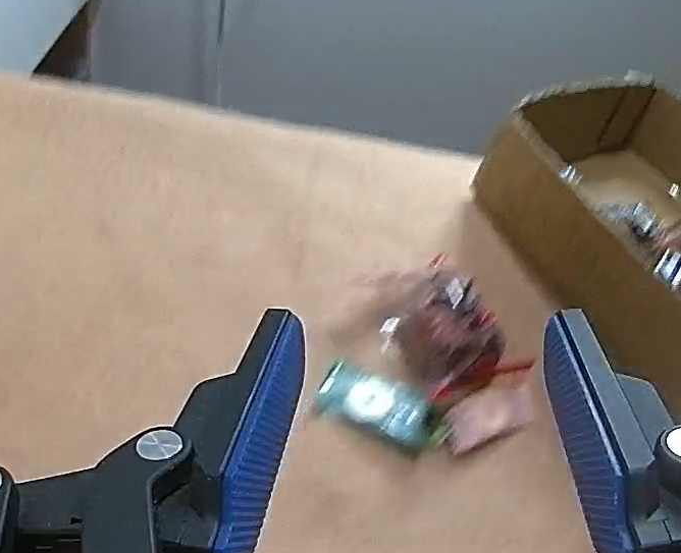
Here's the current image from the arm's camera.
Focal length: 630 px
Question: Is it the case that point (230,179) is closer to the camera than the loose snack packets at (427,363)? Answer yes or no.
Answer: no

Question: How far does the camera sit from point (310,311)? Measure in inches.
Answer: 10.9 inches

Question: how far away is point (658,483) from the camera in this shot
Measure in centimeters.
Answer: 7.5 centimeters

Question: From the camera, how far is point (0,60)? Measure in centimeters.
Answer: 44.8 centimeters

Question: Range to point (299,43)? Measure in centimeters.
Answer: 73.7 centimeters

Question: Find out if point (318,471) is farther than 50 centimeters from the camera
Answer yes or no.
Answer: no

